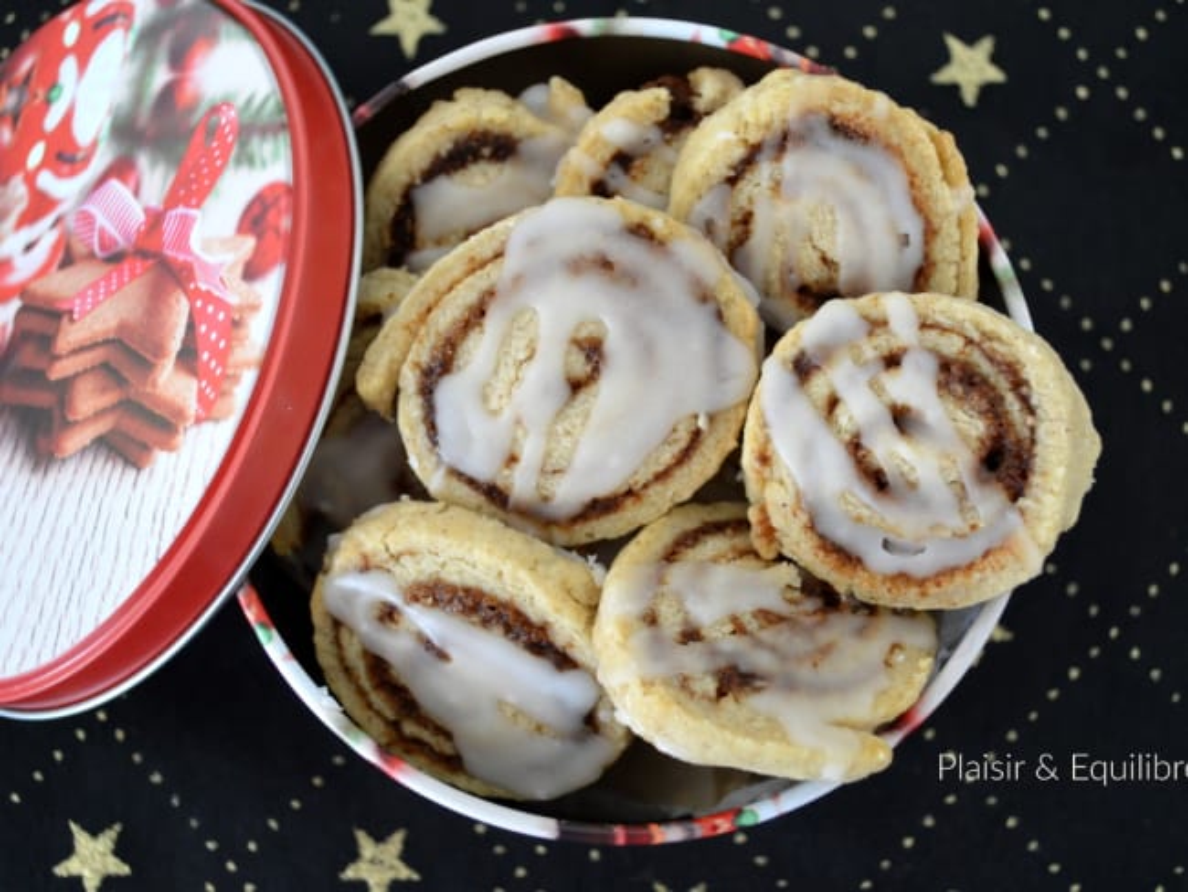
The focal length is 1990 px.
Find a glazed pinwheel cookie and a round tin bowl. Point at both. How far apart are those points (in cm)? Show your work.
Glazed pinwheel cookie: at (576, 370), depth ≈ 41.0 cm
Round tin bowl: at (291, 596), depth ≈ 43.4 cm
Difference in the image plane ≈ 7.9 cm
Depth difference = 43.4 - 41.0 = 2.4 cm
Straight-line distance = sqrt(difference in the image plane^2 + depth difference^2) = sqrt(7.9^2 + 2.4^2) = 8.3 cm
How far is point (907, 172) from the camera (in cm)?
41.4
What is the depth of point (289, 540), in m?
0.433
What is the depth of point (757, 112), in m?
0.413
